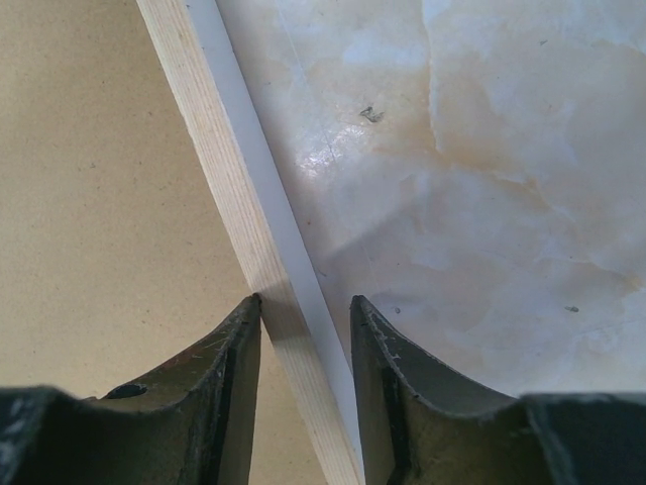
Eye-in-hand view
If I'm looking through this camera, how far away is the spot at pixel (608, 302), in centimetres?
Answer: Estimated at 13.1cm.
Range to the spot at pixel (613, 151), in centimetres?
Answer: That's 12.0cm.
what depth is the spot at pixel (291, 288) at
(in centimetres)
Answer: Looks like 13.9cm.
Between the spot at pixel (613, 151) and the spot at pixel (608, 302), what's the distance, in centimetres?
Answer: I'd say 4.5cm.
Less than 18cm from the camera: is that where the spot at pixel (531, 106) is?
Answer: Yes.
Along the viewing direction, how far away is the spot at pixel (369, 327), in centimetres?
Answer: Its depth is about 11.0cm.
